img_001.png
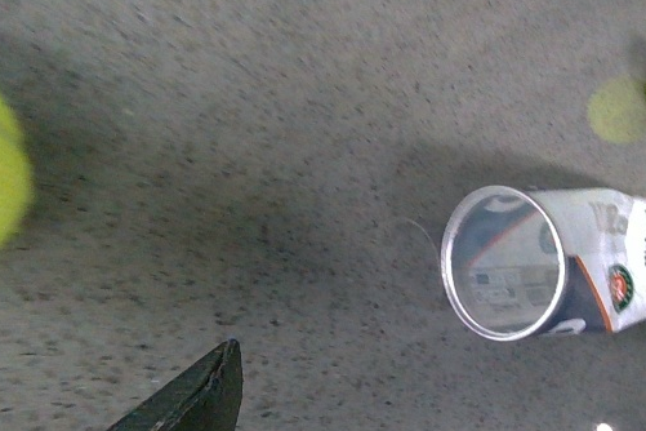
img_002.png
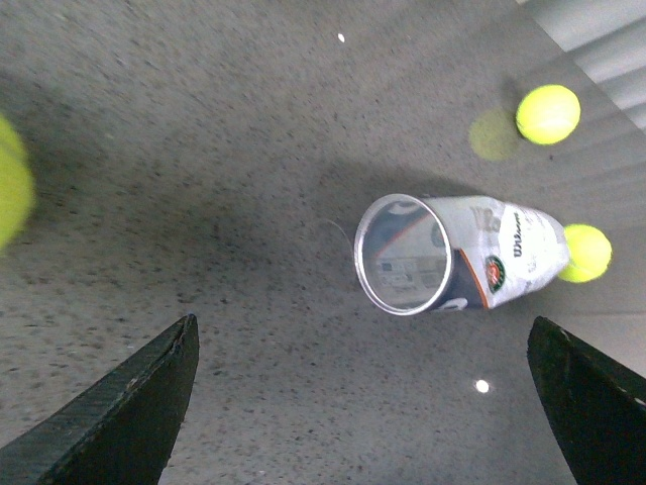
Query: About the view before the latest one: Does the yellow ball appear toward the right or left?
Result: left
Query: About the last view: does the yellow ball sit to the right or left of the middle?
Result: left
